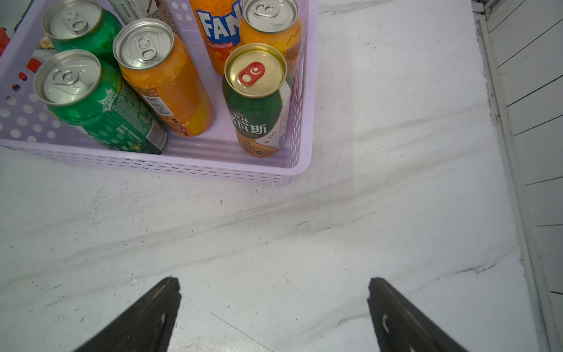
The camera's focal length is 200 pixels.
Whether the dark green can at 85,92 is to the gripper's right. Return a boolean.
False

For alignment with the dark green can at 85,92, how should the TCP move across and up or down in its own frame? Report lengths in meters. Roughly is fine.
It's 0.16 meters to the left and 0.07 meters up in the gripper's frame.

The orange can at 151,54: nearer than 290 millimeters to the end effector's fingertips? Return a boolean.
True

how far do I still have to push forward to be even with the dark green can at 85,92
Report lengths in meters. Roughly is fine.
Something like 0.11 meters.

